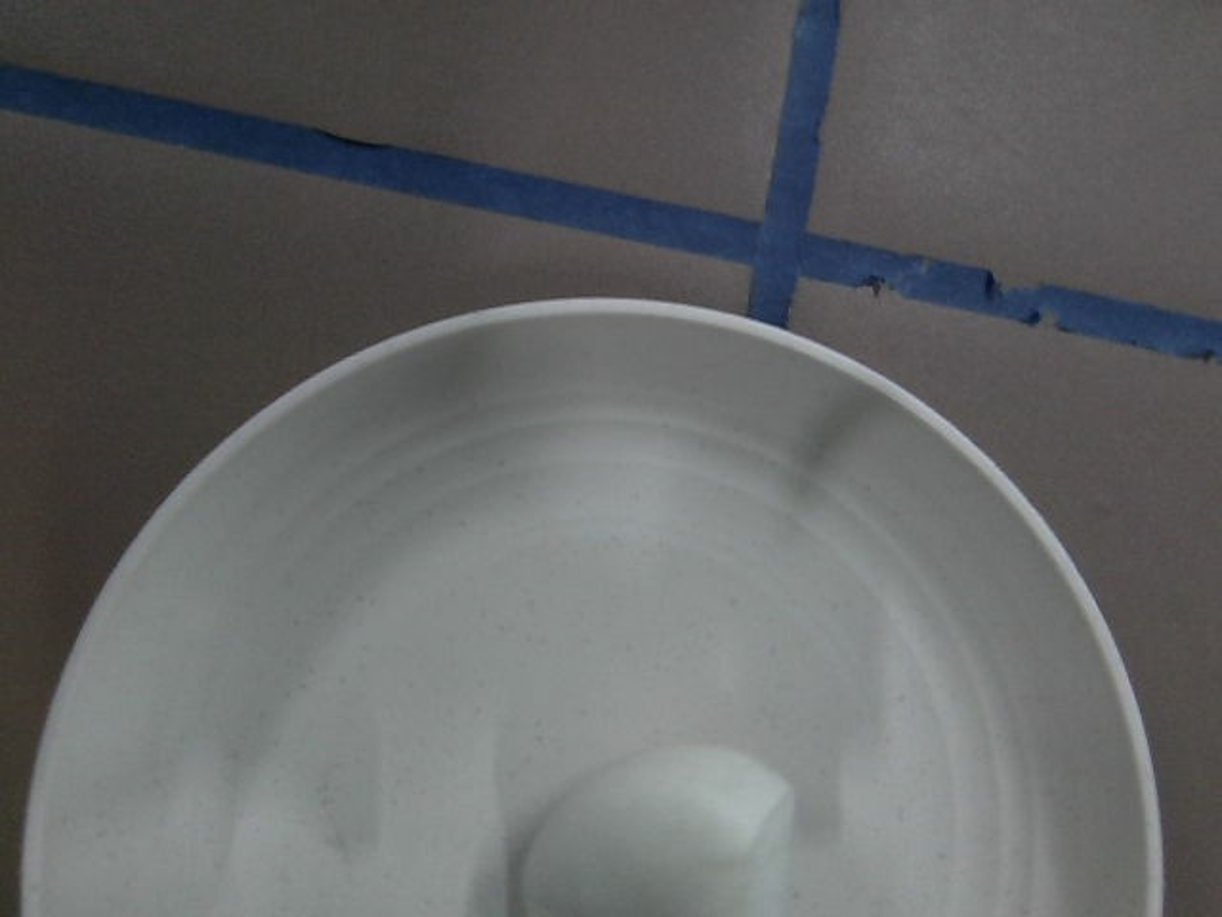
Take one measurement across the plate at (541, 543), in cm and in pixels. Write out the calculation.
Real span ~ 18.2 cm
Edges: (94, 608), (1095, 608)
Span in pixels = 1095 - 94 = 1001 px
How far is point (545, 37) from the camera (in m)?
0.197
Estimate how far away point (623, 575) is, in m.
0.185
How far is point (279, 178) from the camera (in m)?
0.191
